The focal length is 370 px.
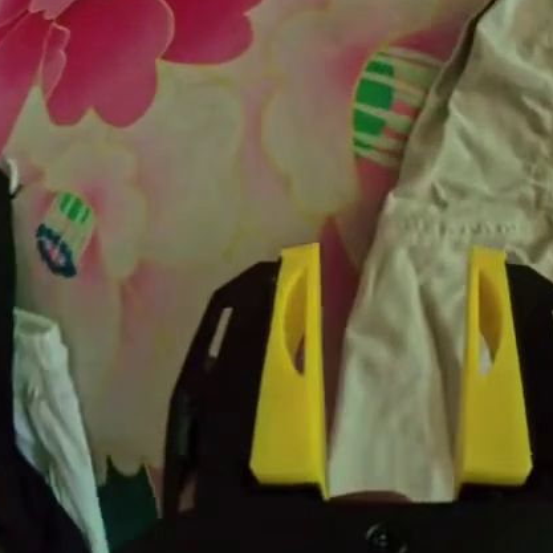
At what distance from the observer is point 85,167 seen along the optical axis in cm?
30.9

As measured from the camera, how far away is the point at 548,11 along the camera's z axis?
0.191 metres

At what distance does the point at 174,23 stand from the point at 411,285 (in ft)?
1.061

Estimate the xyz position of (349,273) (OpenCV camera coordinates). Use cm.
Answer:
(4.6, -0.2, 23.5)

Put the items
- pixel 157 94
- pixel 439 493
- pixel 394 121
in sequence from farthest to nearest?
pixel 157 94 > pixel 394 121 > pixel 439 493

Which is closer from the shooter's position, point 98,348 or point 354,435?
point 354,435

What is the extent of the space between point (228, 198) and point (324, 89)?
0.107 metres

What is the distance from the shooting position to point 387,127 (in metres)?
0.241

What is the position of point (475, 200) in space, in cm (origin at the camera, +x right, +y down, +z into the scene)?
(12.6, -4.9, 21.3)

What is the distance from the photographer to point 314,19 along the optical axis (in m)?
0.271

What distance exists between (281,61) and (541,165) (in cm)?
21.4

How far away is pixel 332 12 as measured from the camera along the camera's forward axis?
267 mm

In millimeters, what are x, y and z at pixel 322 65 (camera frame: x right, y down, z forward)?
(28, -162, 262)

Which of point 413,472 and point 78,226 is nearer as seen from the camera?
point 413,472

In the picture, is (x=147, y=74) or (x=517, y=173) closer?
(x=517, y=173)

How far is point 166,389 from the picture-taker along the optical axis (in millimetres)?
260

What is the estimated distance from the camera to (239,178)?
0.872ft

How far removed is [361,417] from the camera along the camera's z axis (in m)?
0.193

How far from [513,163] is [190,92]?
258 millimetres

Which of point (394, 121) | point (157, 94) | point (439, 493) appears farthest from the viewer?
point (157, 94)

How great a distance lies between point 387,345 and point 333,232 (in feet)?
0.276

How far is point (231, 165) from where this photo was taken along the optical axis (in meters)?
0.269

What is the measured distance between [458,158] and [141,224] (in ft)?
0.762
